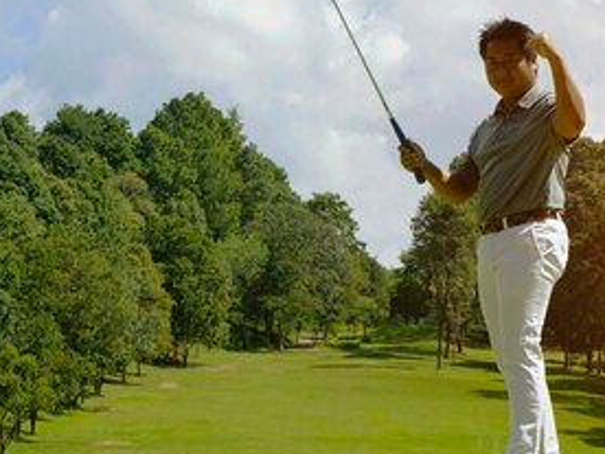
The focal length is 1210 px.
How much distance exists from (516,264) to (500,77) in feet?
4.50

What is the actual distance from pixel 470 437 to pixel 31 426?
2722cm

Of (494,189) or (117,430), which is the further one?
(117,430)

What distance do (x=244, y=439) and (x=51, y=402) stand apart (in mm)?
11730

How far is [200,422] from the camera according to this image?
257 ft

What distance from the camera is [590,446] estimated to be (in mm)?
65376

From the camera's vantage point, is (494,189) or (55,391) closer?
(494,189)

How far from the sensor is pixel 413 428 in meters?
74.7

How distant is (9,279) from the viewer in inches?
3088

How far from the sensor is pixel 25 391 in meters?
67.3

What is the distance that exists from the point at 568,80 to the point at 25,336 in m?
70.3

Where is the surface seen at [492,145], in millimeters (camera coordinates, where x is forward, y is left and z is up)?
(8938, -1391, 592)

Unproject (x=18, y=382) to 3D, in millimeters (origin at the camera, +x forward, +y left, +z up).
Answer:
(67238, 15989, -8758)

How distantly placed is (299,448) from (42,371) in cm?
1632

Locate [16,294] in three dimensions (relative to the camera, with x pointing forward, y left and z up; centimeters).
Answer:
(7907, 1887, -448)

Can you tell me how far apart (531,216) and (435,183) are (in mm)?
1001

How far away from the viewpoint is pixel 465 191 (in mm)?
9481

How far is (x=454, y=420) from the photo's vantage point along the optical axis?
78.6 meters

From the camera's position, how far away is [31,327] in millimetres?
76053

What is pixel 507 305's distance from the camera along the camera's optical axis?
29.0 ft
